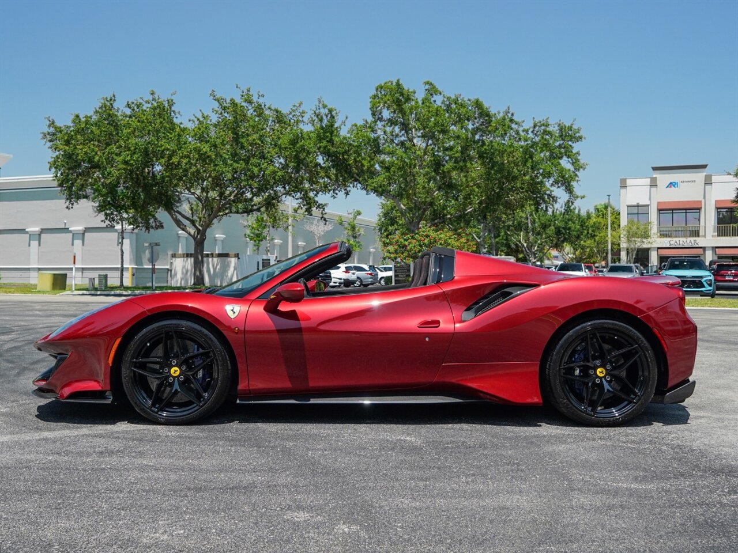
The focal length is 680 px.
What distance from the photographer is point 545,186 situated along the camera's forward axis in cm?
4012

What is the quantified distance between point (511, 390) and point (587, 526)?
1758 millimetres

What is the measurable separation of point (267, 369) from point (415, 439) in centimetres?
109

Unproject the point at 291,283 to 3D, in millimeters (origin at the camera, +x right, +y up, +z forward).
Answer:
(-522, -48, 4582)

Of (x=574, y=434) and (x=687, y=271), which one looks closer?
(x=574, y=434)

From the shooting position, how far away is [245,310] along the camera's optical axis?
461 cm

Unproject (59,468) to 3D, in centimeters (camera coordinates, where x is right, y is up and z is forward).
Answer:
(-164, -102, 361)

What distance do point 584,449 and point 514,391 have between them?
2.17 feet

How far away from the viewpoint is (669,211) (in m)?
67.1

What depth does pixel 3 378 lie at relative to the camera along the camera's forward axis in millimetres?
6484

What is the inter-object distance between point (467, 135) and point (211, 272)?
18067 millimetres

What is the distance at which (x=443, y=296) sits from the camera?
4.70 m

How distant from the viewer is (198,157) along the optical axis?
101 ft

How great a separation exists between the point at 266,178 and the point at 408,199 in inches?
388

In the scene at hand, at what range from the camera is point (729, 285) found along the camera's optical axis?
96.2 ft

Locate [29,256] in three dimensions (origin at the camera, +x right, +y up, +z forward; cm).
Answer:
(-2309, 135, 4634)

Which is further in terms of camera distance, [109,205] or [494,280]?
[109,205]

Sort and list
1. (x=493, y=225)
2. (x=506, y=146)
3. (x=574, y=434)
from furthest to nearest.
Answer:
(x=493, y=225) > (x=506, y=146) > (x=574, y=434)

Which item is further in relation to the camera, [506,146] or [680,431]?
[506,146]

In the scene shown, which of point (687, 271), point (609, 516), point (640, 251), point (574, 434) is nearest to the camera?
point (609, 516)

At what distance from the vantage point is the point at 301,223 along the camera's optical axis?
62.5 meters

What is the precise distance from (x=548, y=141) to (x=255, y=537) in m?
39.8

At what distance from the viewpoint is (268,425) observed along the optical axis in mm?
4652
